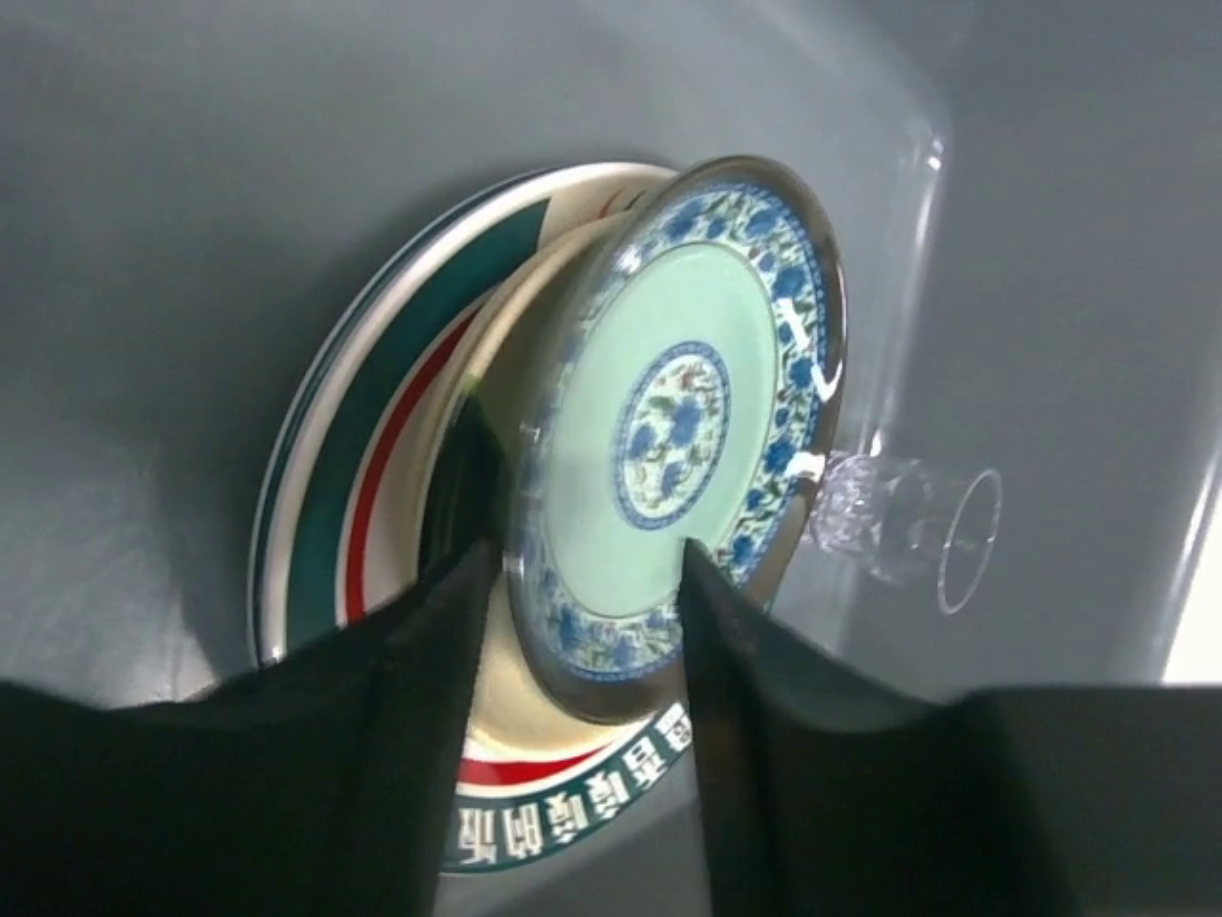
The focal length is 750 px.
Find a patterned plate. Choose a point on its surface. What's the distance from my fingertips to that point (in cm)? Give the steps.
Where the fingertips would meet: at (580, 549), depth ≈ 14.9 cm
Patterned plate: at (690, 400), depth ≈ 21.0 cm
Ahead = object depth - fingertip depth = 21.0 - 14.9 = 6.1 cm
Right of the fingertips ≈ 2.8 cm
Down from the fingertips ≈ -3.5 cm
Distance = √(ahead² + right² + down²) = √(6.1² + 2.8² + (-3.5)²) = 7.6 cm
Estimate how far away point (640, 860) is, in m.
0.278
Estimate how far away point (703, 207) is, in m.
0.178
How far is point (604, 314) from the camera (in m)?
0.168
